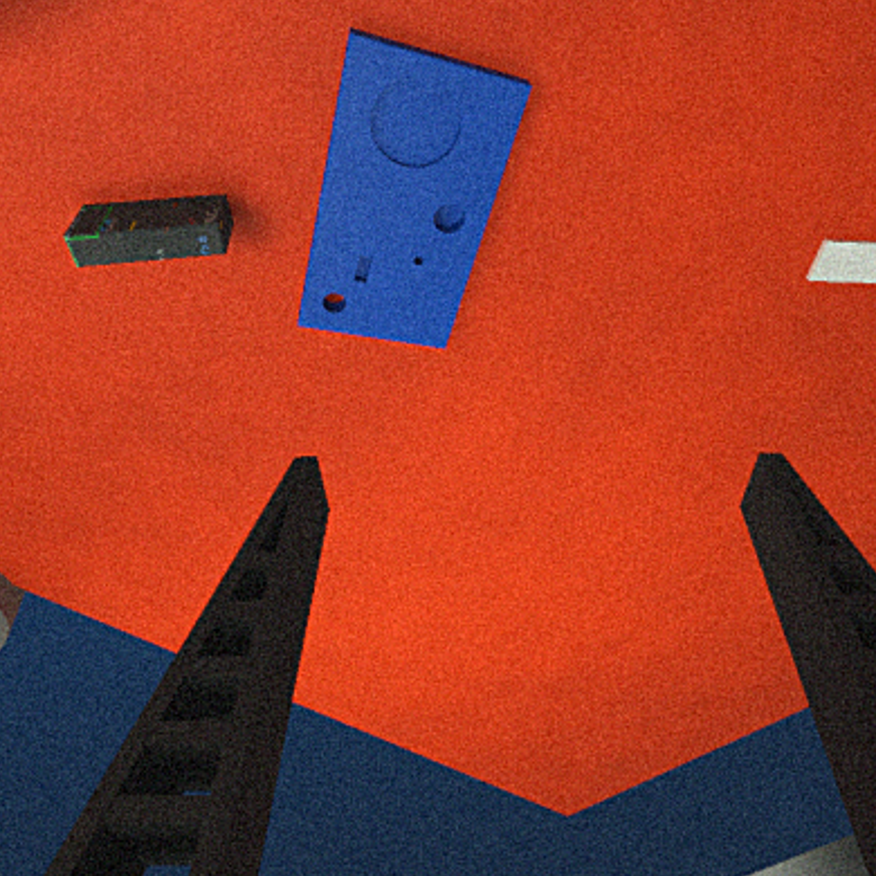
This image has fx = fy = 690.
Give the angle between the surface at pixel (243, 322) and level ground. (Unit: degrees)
0°
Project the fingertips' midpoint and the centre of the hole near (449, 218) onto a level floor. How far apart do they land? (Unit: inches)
1.1 in
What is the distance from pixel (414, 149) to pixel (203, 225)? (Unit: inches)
3.2 in
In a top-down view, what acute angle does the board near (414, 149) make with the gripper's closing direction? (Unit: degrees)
72°
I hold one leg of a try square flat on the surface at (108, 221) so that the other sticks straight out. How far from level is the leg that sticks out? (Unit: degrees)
1°
